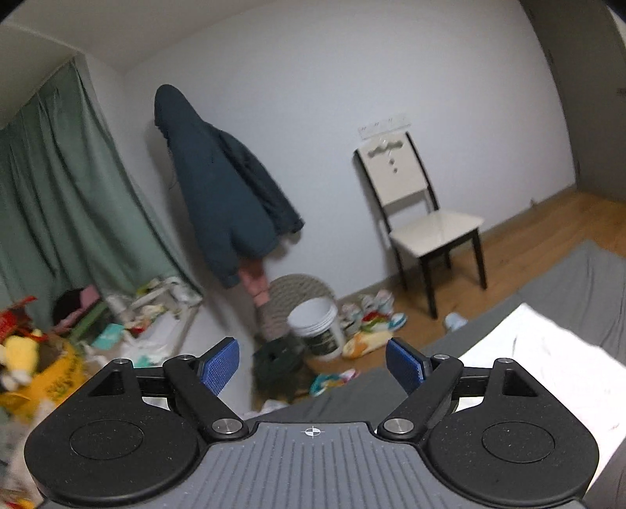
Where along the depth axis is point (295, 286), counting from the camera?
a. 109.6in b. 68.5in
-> b.
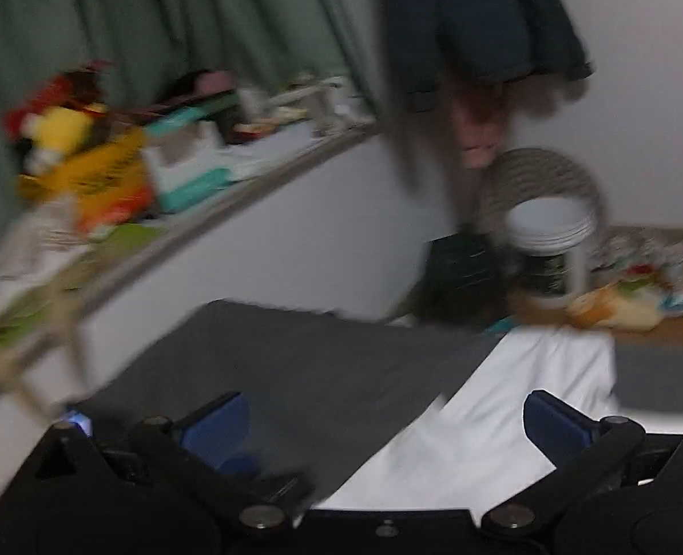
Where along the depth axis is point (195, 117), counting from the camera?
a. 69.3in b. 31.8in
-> b.
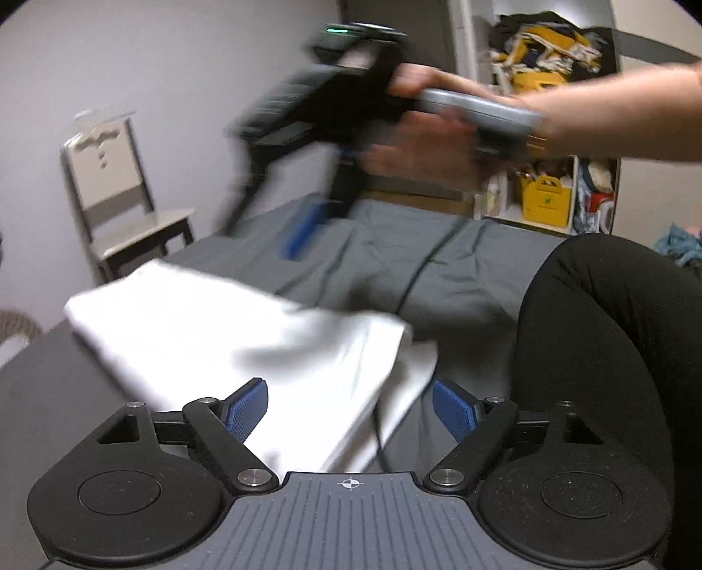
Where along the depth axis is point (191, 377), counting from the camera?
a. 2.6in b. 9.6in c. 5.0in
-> b.
